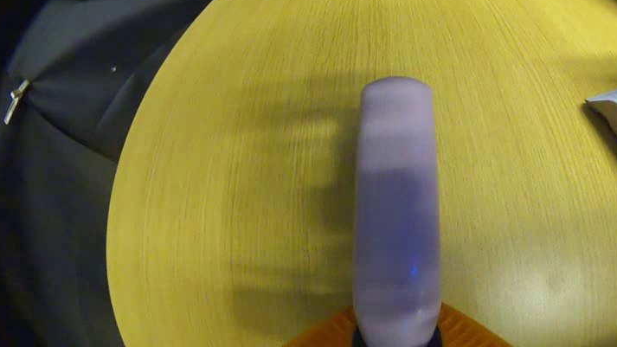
Roughly how far is point (333, 195) from point (268, 132) in the actual scene in millimeters? Format: JSON
Answer:
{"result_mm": 77}
How far do you reckon point (245, 214) is from point (374, 120) in millimeters? Format: JSON
Answer:
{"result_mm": 114}
how much further back is point (307, 54) compared to point (574, 238)
Report lengths in millimeters. Format: JSON
Answer:
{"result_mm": 126}
